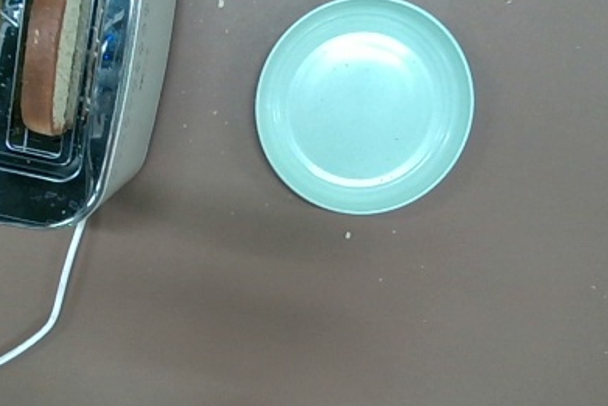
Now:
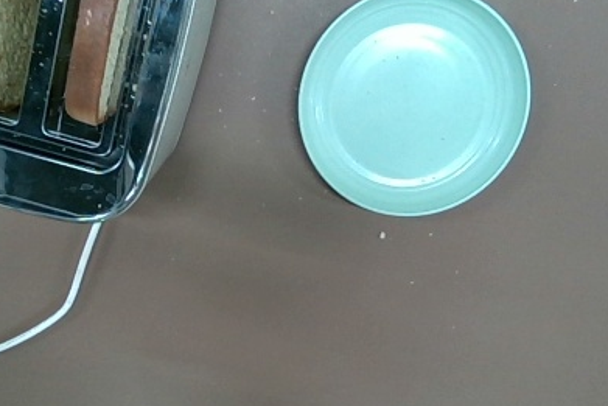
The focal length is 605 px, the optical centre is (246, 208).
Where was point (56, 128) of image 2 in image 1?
[22, 144]
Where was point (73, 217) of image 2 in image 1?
[41, 225]
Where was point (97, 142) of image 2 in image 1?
[57, 153]
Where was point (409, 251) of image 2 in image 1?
[375, 249]
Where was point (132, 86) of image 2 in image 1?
[87, 100]
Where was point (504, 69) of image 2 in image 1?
[447, 69]
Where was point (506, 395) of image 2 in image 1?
[483, 386]
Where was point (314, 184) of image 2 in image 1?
[279, 190]
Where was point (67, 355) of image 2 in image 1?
[55, 370]
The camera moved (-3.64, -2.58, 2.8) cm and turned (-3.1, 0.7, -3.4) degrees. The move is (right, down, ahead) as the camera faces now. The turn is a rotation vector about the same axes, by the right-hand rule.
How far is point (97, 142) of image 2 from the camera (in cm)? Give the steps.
Same point in image 1: (57, 153)
Lens distortion: small
With the camera's turn undone = (57, 153) rotated by (3.1, -0.7, 3.4) degrees = (52, 108)
Disparity in x = 52 − 97 = -45 px
Pixels from centre = 52 − 246 = -194 px
Depth = (focal length × move right − pixels from centre × move ahead) / disparity = (605 × (-3.64) − (-194) × 2.8) / (-45) = (-2202.2 − (-543.2)) / (-45) = -1659 / (-45) = 36.9 cm
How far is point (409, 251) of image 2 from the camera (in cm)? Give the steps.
Same point in image 1: (375, 249)
Lens distortion: small
With the camera's turn undone = (375, 249) rotated by (3.1, -0.7, 3.4) degrees = (365, 223)
Disparity in x = 365 − 409 = -44 px
Pixels from centre = 365 − 246 = 119 px
Depth = (focal length × move right − pixels from centre × move ahead) / disparity = (605 × (-3.64) − 119 × 2.8) / (-44) = (-2202.2 − 333.2) / (-44) = -2535.4 / (-44) = 57.6 cm
